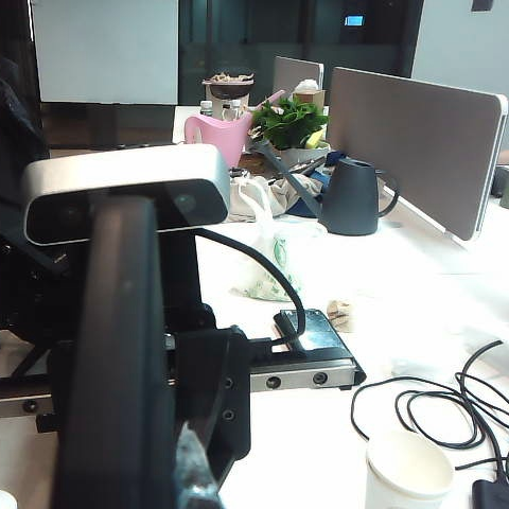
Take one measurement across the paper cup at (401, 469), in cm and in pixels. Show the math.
Actual size ≈ 7.3 cm
Edge pixels: (368, 469), (453, 469)
Size in pixels = 453 − 368 = 85 px
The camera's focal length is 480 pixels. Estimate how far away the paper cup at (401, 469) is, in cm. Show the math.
Depth = focal length × actual size ÷ size in pixels = 480 × 7.3 ÷ 85 = 41.2 cm
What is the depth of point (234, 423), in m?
0.189
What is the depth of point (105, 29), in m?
3.736
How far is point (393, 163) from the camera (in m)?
1.465
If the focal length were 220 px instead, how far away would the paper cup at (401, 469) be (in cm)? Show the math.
Depth = focal length × actual size ÷ size in pixels = 220 × 7.3 ÷ 85 = 18.9 cm
